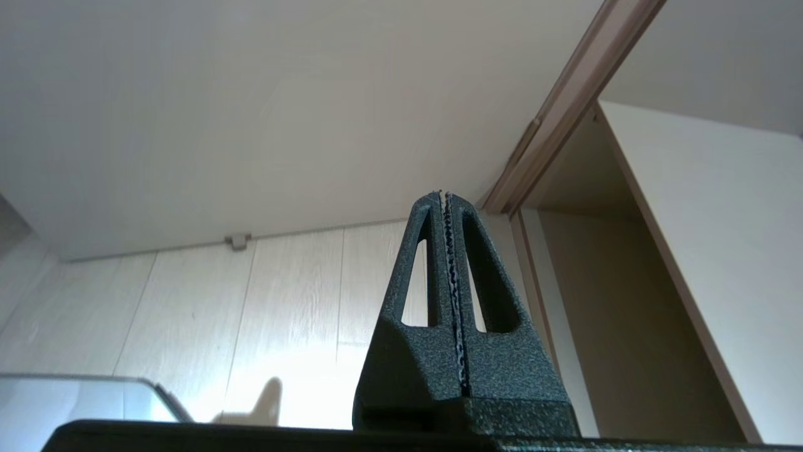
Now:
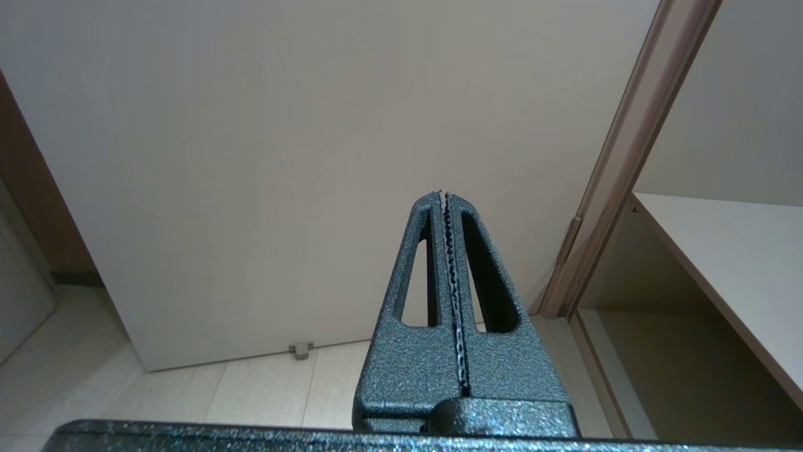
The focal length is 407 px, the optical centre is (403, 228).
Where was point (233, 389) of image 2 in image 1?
[166, 281]
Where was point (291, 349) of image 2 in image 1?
[227, 240]
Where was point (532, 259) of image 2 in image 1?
[483, 159]
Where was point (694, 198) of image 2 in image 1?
[656, 111]
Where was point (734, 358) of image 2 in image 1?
[648, 259]
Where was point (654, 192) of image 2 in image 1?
[619, 101]
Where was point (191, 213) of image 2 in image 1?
[82, 92]
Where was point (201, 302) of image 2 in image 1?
[115, 193]
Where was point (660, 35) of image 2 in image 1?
out of view
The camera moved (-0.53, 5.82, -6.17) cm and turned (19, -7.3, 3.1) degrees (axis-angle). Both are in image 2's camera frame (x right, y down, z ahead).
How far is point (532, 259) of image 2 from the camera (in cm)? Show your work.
Same point in image 1: (483, 159)
Lens distortion: small
Without the rotation = (483, 159) rotated by (-19, 7.3, -3.1) degrees = (538, 289)
Shift in y = 289 - 259 = 30 px
Pixels from centre = 289 - 228 = 61 px
Depth = (focal length * move down - pixels from centre * move ahead) / shift = (407 * 5.82 - 61 * (-6.17)) / 30 = (2368.74 - (-376.37)) / 30 = 2745.11 / 30 = 91.5 cm
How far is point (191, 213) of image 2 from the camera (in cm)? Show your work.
Same point in image 1: (82, 92)
Lens distortion: small
Without the rotation = (82, 92) rotated by (-19, 7.3, -3.1) degrees = (168, 251)
Shift in y = 251 - 213 = 38 px
Pixels from centre = 251 - 228 = 23 px
Depth = (focal length * move down - pixels from centre * move ahead) / shift = (407 * 5.82 - 23 * (-6.17)) / 38 = (2368.74 - (-141.91)) / 38 = 2510.65 / 38 = 66.1 cm
